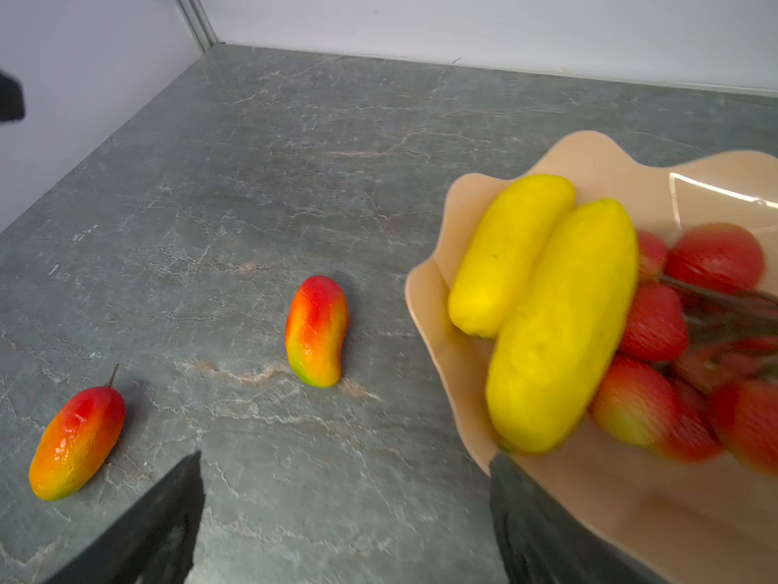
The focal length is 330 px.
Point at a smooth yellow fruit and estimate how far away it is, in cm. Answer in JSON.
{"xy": [562, 334], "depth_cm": 15.1}
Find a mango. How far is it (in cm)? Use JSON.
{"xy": [318, 317], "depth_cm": 24.8}
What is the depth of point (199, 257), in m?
0.370
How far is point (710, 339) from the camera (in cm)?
16.8
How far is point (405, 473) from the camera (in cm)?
22.5
